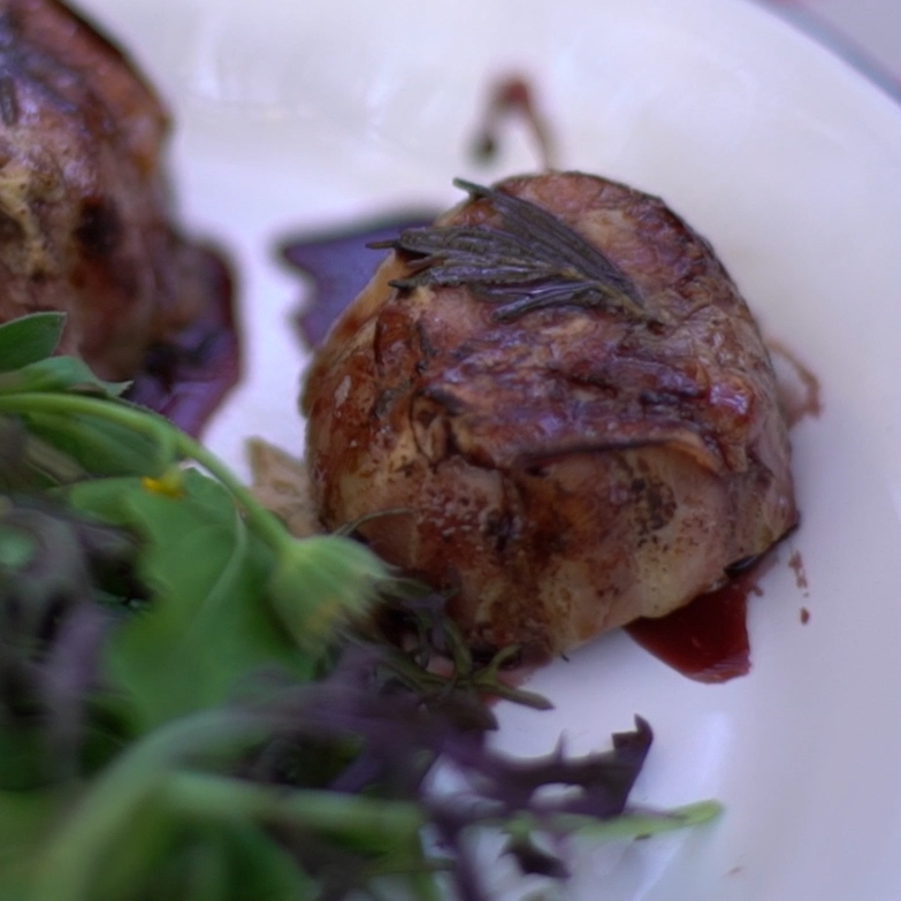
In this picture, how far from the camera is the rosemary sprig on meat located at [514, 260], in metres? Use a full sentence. From the lens, the rosemary sprig on meat located at [514, 260] is about 0.320 m away.
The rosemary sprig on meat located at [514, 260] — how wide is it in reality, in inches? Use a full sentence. The estimated width of the rosemary sprig on meat located at [514, 260] is 0.6 in.
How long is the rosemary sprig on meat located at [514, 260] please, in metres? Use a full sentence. The object referred to as the rosemary sprig on meat located at [514, 260] is roughly 0.036 m long.
